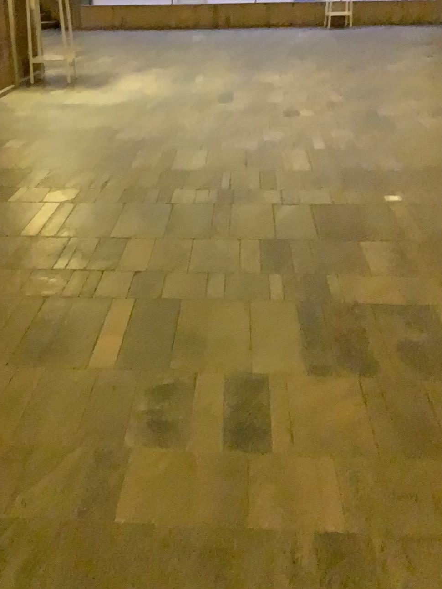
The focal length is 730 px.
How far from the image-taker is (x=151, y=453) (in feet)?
7.36

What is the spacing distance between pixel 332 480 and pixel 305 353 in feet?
2.34

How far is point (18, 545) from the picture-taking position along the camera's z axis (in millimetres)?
1886

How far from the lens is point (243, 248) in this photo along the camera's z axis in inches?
147

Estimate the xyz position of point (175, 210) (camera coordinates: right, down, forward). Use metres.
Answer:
(-0.27, -0.50, 4.26)

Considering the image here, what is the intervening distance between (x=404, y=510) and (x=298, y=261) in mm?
1711

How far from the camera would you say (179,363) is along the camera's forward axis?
2.71m

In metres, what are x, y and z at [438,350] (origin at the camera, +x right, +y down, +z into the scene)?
(0.82, 0.21, 2.84)

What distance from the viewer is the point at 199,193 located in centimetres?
455

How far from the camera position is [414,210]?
14.0ft

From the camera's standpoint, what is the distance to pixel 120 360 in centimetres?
273

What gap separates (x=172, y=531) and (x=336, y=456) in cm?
58

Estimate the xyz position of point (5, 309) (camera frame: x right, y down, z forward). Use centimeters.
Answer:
(-93, 7, 309)

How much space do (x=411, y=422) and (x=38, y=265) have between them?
1940mm

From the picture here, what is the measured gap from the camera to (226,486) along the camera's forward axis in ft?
6.92

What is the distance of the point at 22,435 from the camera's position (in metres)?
2.31
